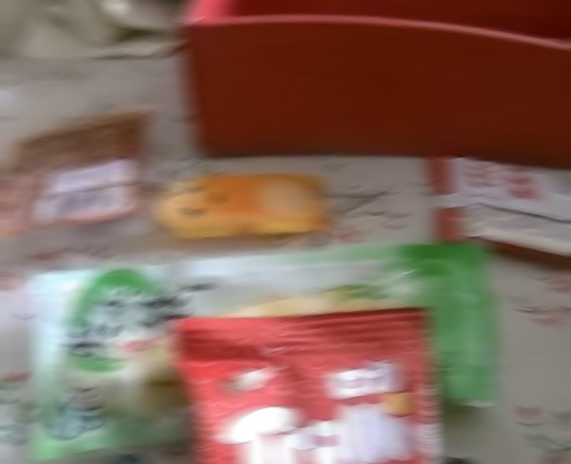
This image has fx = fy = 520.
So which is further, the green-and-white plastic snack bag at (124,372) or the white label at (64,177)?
The white label is more distant.
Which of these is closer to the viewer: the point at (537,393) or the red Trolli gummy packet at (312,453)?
The red Trolli gummy packet at (312,453) is nearer.
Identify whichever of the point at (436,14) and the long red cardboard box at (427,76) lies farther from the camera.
The point at (436,14) is the more distant one.
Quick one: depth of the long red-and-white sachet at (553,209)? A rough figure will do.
21 cm.
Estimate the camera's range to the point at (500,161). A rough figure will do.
Its depth is about 24 cm.
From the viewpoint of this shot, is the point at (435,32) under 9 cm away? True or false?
false
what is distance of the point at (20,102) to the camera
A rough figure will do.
Somewhere near 30 cm.
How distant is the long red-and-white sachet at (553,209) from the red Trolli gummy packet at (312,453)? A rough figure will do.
approx 16 cm
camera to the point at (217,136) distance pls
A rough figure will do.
Maybe 24 cm.
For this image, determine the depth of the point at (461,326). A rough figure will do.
I'd estimate 16 cm.
